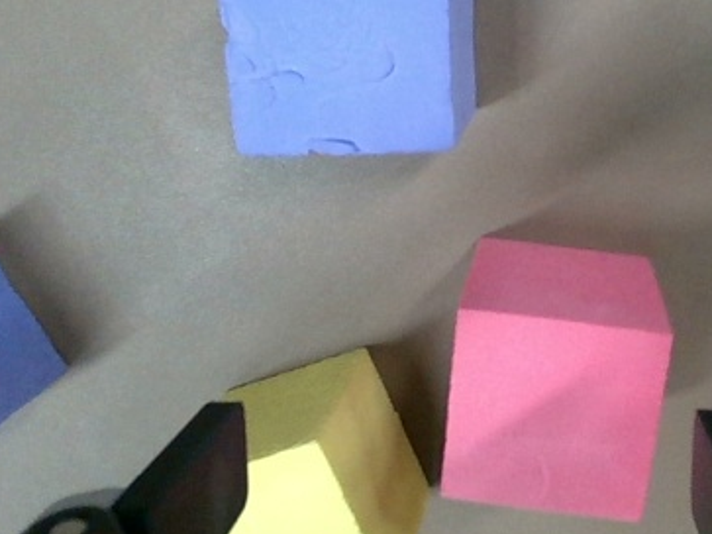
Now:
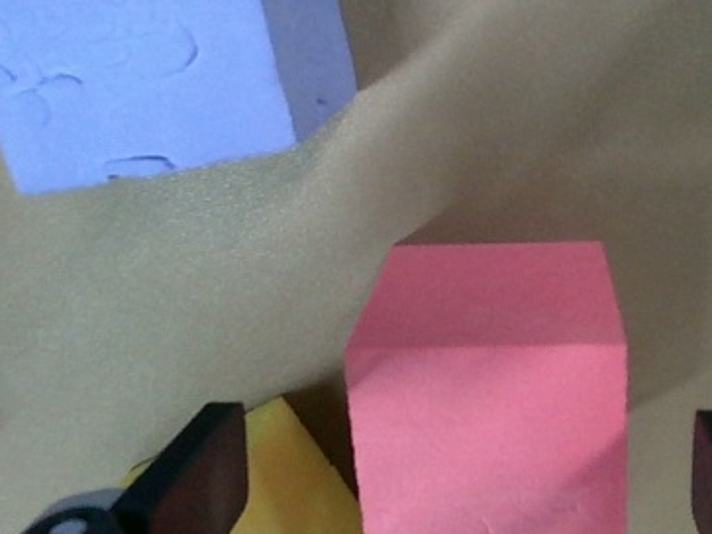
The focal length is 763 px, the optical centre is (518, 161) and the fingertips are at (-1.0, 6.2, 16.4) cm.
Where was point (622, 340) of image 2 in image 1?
[669, 331]
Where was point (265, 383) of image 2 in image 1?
[354, 335]
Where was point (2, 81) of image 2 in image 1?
[246, 69]
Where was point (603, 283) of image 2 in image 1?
[652, 286]
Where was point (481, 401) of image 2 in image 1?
[554, 364]
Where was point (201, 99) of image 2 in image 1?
[390, 103]
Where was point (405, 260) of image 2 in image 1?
[492, 249]
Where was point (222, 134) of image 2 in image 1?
[401, 132]
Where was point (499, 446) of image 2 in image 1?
[561, 401]
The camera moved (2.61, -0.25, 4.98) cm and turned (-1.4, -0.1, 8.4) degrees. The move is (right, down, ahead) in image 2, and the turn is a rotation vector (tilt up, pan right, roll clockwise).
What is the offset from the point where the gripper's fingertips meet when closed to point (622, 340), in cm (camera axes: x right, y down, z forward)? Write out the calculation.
Match in image 1: (669, 331)
Lens distortion: small
With the camera's turn undone = (669, 331) rotated by (1.4, 0.1, -8.4) degrees = (691, 288)
Shift in x = 691 - 622 = 69 px
Pixels from centre = 691 - 518 = 173 px
Depth = (focal length · move right - pixels from centre · move ahead) / shift = (763 · 2.61 - 173 · 4.98) / 69 = (1991.43 - 861.54) / 69 = 1129.89 / 69 = 16.4 cm
Right of the camera = (x - centre x) · depth / focal length = (622 - 518) · 16.4 / 763 = 2.2 cm
Down from the camera = (y - centre y) · depth / focal length = (340 - 161) · 16.4 / 763 = 3.8 cm
Offset = (right, down, depth) - fingertips = (2.2, 3.8, 16.4) - (-1.0, 6.2, 16.4) = (3.2, -2.4, 0.0) cm
Between the fingers? no
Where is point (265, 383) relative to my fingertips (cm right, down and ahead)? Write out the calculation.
Match in image 1: (354, 335)
Lens distortion: small
With the camera's turn undone = (354, 335) rotated by (1.4, 0.1, -8.4) degrees = (382, 337)
Shift in x = 382 - 265 = 117 px
Pixels from centre = 382 - 518 = -136 px
Depth = (focal length · move right - pixels from centre · move ahead) / shift = (763 · 2.61 - (-136) · 4.98) / 117 = (1991.43 - (-677.28)) / 117 = 2668.71 / 117 = 22.8 cm
Right of the camera = (x - centre x) · depth / focal length = (265 - 518) · 22.8 / 763 = -7.6 cm
Down from the camera = (y - centre y) · depth / focal length = (383 - 161) · 22.8 / 763 = 6.6 cm
Offset = (right, down, depth) - fingertips = (-7.6, 6.6, 22.8) - (-1.0, 6.2, 16.4) = (-6.6, 0.4, 6.4) cm
Between the fingers? no
